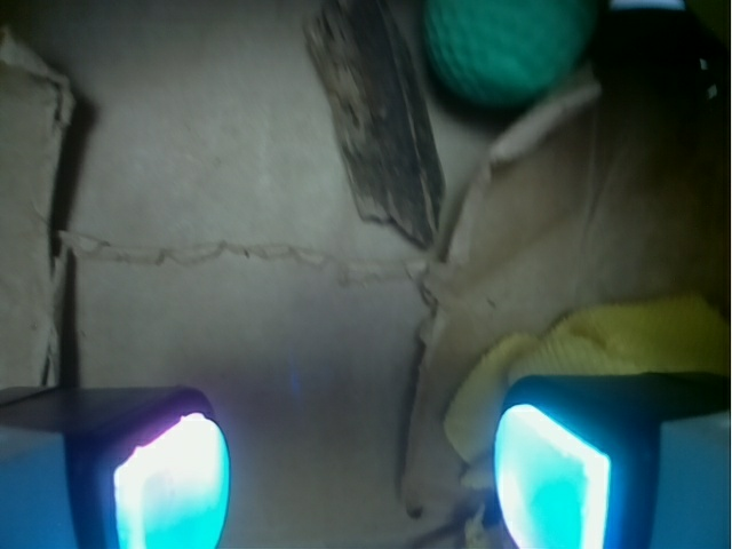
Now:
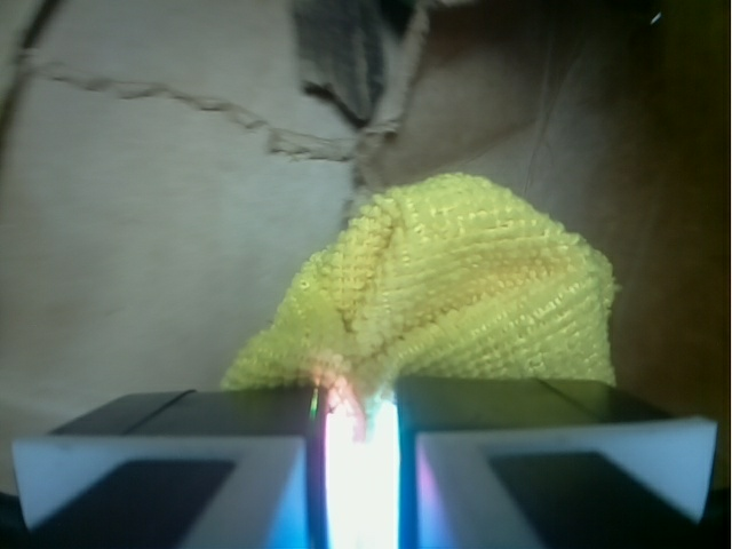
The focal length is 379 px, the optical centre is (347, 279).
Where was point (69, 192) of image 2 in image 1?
[156, 367]
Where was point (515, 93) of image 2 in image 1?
[566, 181]
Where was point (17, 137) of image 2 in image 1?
[86, 327]
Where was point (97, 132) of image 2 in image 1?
[168, 304]
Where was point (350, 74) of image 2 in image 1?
[414, 210]
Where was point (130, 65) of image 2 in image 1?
[183, 229]
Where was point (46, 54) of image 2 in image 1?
[86, 233]
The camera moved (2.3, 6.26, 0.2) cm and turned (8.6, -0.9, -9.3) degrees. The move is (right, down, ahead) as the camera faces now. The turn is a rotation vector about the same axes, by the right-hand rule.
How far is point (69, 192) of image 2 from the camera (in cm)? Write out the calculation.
Match in image 1: (156, 367)
Lens distortion: too large to triangulate
Estimated depth ≈ 11.2 cm
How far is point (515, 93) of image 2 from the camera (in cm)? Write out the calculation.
Match in image 1: (566, 181)
Lens distortion: too large to triangulate
Estimated depth ≈ 12.6 cm
